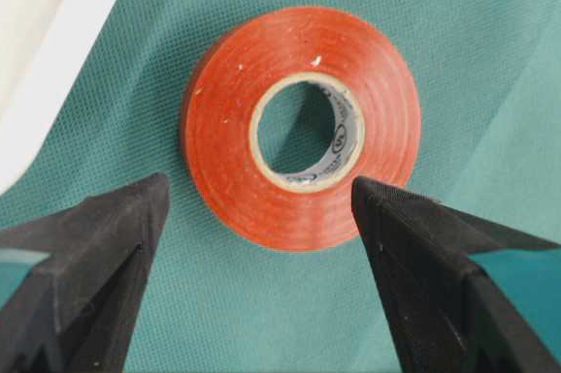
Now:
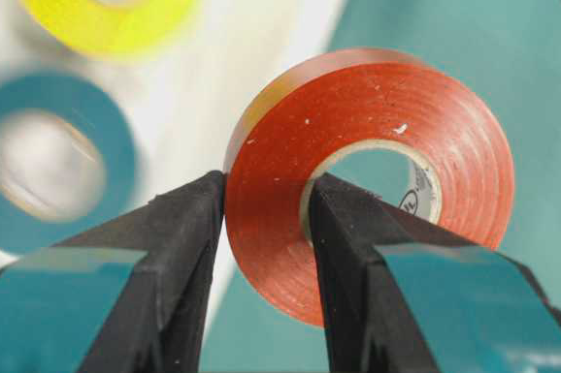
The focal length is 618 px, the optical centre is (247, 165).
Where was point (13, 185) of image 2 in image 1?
out of view
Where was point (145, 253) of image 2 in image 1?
on the gripper
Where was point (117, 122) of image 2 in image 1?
out of view
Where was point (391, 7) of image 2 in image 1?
out of view
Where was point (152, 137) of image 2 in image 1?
out of view
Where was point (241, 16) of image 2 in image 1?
out of view
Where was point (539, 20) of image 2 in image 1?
out of view
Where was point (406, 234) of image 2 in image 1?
on the gripper
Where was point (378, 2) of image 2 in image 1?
out of view
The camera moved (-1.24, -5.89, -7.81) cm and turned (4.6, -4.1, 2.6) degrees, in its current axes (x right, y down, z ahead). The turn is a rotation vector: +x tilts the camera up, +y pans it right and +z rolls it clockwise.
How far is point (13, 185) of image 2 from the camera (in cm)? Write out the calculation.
In image 1: out of view, so can't triangulate
Depth: about 24.1 cm
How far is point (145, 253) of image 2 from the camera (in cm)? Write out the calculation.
In image 1: it moves with the camera, so can't triangulate
Depth: about 10.0 cm
